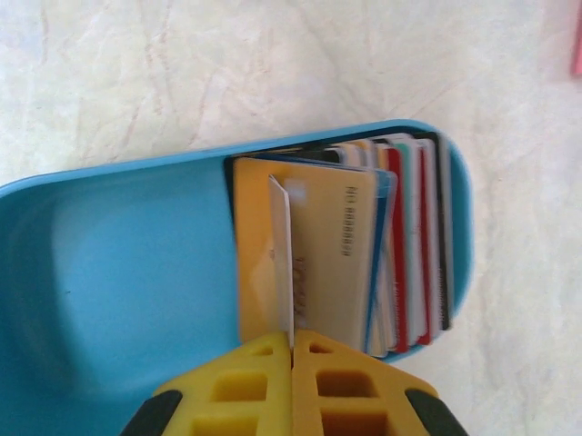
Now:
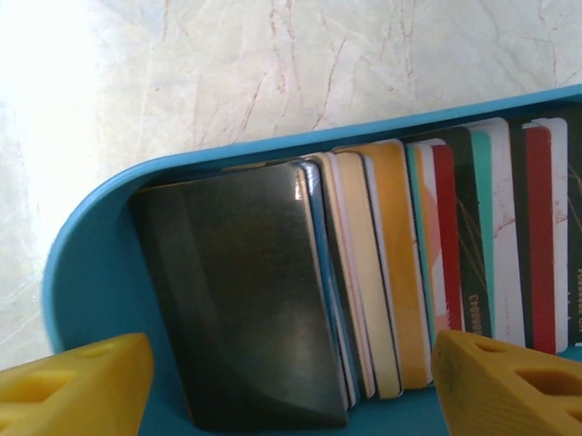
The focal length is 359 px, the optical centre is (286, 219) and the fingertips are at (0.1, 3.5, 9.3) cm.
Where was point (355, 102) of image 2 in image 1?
[223, 124]
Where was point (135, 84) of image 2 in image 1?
[15, 102]
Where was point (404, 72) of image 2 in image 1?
[264, 100]
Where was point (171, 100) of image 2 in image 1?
[53, 118]
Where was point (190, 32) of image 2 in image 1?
[70, 58]
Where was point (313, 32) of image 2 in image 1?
[185, 64]
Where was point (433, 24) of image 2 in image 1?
[286, 64]
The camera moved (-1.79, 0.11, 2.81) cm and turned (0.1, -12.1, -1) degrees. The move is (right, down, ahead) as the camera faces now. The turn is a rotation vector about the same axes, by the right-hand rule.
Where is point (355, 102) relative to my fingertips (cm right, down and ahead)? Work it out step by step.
Same point in image 1: (223, 124)
Lens distortion: small
With the camera's turn undone = (223, 124) rotated by (-0.1, 12.1, 1) degrees = (301, 126)
Shift in x = 301 − 355 = -54 px
Pixels from centre = 301 − 286 = 15 px
Depth = (focal length × move right − pixels from centre × move ahead) ÷ shift = (359 × (-1.79) − 15 × 2.81) ÷ (-54) = (-642.61 − 42.15) ÷ (-54) = -684.76 ÷ (-54) = 12.7 cm
Right of the camera = (x − centre x) × depth ÷ focal length = (355 − 286) × 12.7 ÷ 359 = 2.4 cm
Down from the camera = (y − centre y) × depth ÷ focal length = (102 − 219) × 12.7 ÷ 359 = -4.1 cm
Offset = (right, down, depth) − fingertips = (2.4, -4.1, 12.7) − (0.1, 3.5, 9.3) = (2.3, -7.6, 3.4) cm
If I closed now, would that point be between the fingertips? no
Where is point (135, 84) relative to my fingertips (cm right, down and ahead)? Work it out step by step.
Same point in image 1: (15, 102)
Lens distortion: small
With the camera's turn undone = (15, 102) rotated by (-0.1, 12.1, 1) degrees = (121, 113)
Shift in y = 113 − 84 = 29 px
Pixels from centre = 113 − 219 = -106 px
Depth = (focal length × move down − pixels from centre × move ahead) ÷ shift = (359 × 0.11 − (-106) × 2.81) ÷ 29 = (39.49 − (-297.86)) ÷ 29 = 337.35 ÷ 29 = 11.6 cm
Right of the camera = (x − centre x) × depth ÷ focal length = (135 − 286) × 11.6 ÷ 359 = -4.9 cm
Down from the camera = (y − centre y) × depth ÷ focal length = (84 − 219) × 11.6 ÷ 359 = -4.4 cm
Offset = (right, down, depth) − fingertips = (-4.9, -4.4, 11.6) − (0.1, 3.5, 9.3) = (-5.0, -7.9, 2.3) cm
If I closed now, would that point be between the fingertips? no
